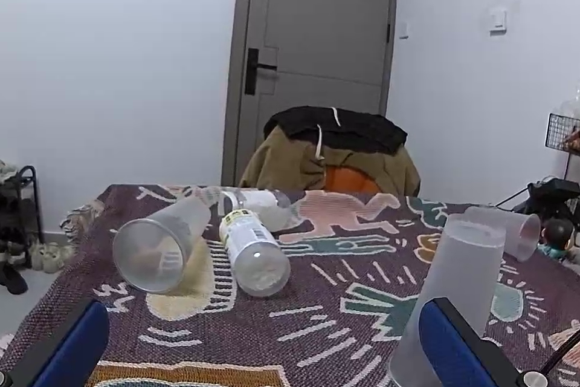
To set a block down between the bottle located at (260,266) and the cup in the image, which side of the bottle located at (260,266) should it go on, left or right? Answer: left
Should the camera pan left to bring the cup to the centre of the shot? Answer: yes
